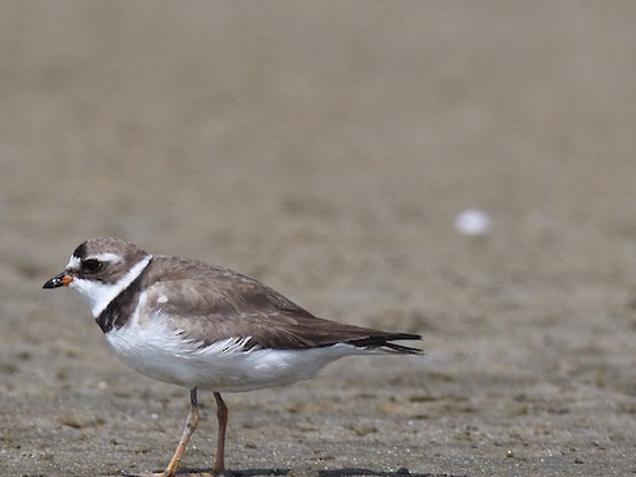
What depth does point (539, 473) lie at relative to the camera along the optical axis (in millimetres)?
7025

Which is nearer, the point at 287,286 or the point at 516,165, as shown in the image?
the point at 287,286

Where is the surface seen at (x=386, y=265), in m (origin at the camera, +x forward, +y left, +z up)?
(10.83, -0.37, -0.14)

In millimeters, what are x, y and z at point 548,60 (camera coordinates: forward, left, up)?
(16862, -1907, 1467)

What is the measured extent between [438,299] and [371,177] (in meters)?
3.24

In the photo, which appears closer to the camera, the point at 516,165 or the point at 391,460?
the point at 391,460

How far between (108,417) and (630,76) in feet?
31.1

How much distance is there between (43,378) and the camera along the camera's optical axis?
332 inches

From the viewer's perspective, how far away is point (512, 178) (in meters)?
13.2

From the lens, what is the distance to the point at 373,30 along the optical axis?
17787 mm

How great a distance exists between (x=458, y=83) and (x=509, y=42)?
148cm

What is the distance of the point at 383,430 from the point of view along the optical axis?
306 inches

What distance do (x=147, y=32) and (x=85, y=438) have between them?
398 inches

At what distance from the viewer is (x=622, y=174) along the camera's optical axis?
1341 cm

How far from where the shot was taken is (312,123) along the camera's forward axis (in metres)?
14.8

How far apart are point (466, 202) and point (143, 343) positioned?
5944mm

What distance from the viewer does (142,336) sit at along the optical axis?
6.76m

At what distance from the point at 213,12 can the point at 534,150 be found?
4.98 meters

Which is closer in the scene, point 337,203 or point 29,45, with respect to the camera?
point 337,203

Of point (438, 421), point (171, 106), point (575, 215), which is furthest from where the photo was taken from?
point (171, 106)

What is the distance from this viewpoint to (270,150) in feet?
45.5

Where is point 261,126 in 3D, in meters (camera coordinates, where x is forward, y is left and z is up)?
(14.55, 0.41, 0.81)

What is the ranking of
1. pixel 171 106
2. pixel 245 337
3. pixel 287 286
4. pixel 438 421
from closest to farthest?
1. pixel 245 337
2. pixel 438 421
3. pixel 287 286
4. pixel 171 106
